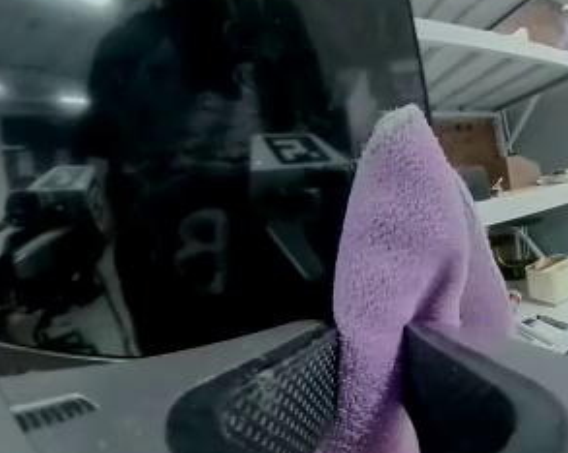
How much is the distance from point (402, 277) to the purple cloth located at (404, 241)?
roughly 0.013 metres
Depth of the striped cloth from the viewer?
not in this picture
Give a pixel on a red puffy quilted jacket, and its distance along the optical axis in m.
no red puffy quilted jacket in view
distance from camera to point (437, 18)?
roughly 0.989 metres
